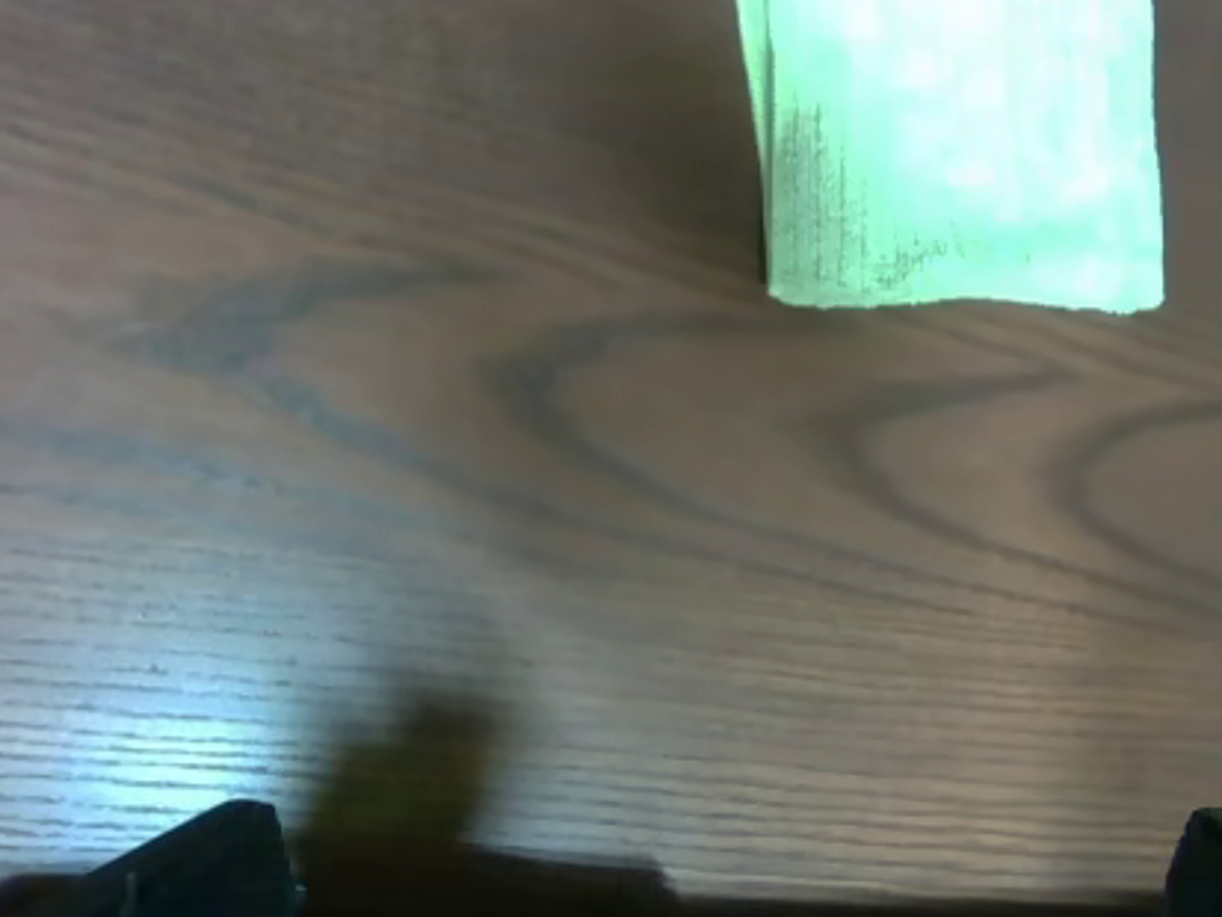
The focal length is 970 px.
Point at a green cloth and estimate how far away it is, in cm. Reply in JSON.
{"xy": [951, 93], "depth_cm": 34.0}
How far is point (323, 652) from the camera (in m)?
0.293
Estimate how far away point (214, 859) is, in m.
0.085
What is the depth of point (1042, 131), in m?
0.346
